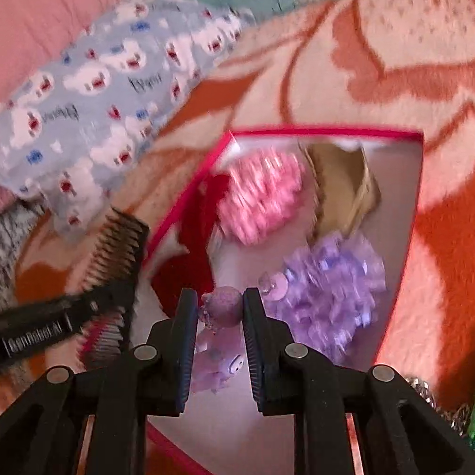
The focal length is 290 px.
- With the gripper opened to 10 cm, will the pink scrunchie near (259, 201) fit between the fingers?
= Yes
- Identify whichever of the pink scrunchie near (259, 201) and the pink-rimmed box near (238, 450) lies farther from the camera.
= pink scrunchie
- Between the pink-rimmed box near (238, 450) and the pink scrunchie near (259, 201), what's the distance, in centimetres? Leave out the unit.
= 18.5
